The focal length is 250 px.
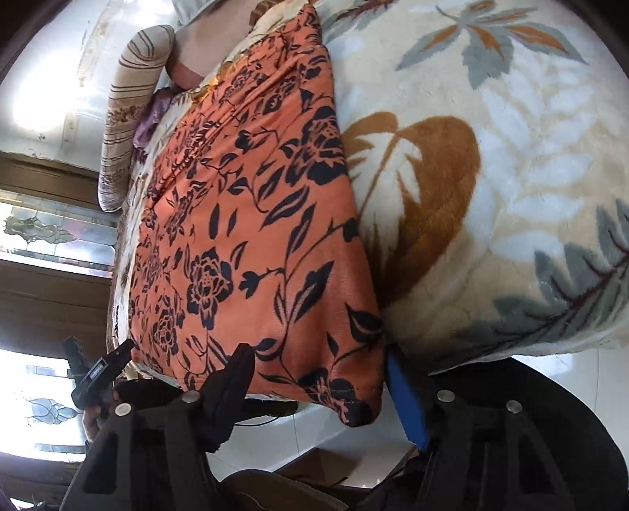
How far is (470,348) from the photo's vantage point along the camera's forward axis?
3.49 inches

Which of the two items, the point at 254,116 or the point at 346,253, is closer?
the point at 346,253

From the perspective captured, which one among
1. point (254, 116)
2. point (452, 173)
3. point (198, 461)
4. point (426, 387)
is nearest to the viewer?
point (198, 461)

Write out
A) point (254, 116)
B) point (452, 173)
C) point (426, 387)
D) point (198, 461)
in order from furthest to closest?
point (254, 116) > point (452, 173) > point (426, 387) > point (198, 461)

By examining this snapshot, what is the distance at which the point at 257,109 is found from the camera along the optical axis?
0.186 metres

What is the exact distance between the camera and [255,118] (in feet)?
0.606

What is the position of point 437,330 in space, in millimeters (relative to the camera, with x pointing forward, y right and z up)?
(95, 53, -31)

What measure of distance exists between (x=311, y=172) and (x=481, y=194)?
0.084 metres

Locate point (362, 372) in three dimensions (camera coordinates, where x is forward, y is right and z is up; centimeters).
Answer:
(8.9, 1.9, -4.6)

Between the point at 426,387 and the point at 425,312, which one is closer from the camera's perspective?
the point at 426,387

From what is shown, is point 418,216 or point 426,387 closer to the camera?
point 426,387

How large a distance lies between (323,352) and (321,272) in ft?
0.112

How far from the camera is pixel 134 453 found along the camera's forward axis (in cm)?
3.6

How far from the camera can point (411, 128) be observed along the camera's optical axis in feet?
0.364

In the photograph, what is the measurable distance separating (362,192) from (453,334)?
78 millimetres

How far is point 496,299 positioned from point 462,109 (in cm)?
9.6

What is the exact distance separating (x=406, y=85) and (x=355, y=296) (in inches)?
5.10

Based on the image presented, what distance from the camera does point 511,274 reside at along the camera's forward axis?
75 millimetres

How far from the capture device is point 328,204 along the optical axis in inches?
4.51

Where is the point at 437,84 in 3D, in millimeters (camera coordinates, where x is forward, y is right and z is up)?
(107, 71, 102)

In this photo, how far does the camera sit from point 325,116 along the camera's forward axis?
13.5 cm

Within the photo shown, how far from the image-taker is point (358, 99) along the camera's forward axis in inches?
5.33
